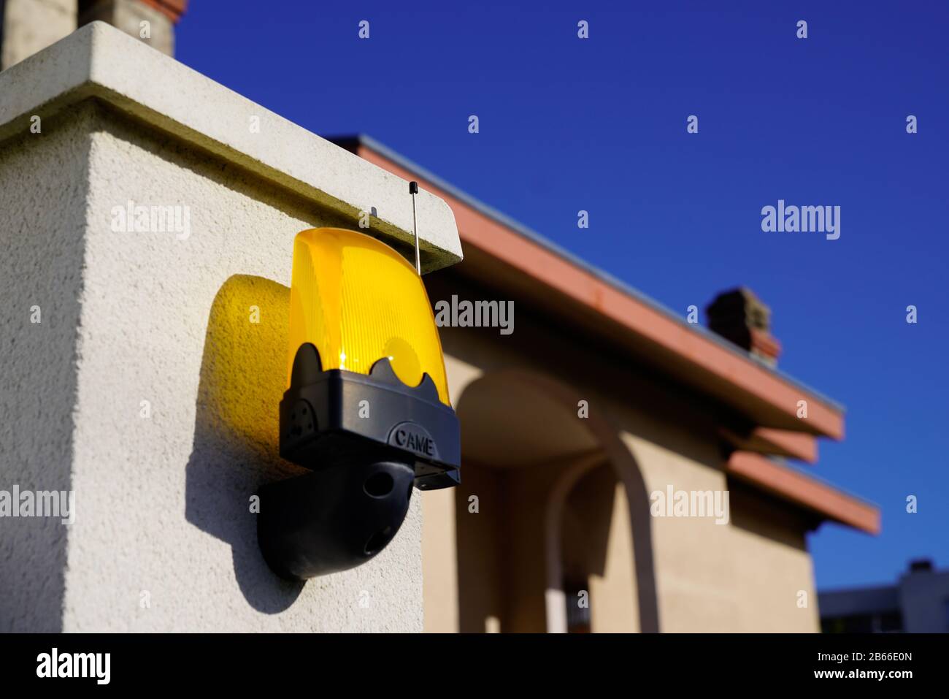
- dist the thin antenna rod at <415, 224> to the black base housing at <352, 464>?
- 24 cm
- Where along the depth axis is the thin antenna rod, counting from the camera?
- 139 cm
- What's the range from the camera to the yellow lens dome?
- 124 cm
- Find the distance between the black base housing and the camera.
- 123 cm
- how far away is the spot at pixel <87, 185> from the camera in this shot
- 124 cm
